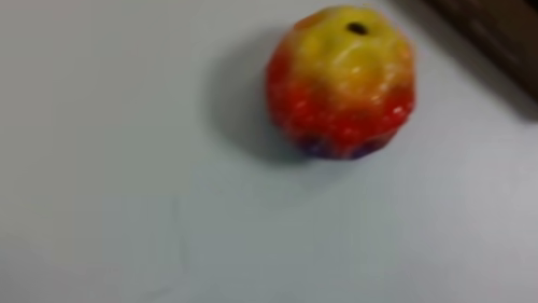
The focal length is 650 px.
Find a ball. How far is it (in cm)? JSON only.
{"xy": [343, 82], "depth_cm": 26.9}
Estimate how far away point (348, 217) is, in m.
0.326
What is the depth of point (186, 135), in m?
0.314
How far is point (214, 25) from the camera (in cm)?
32.1
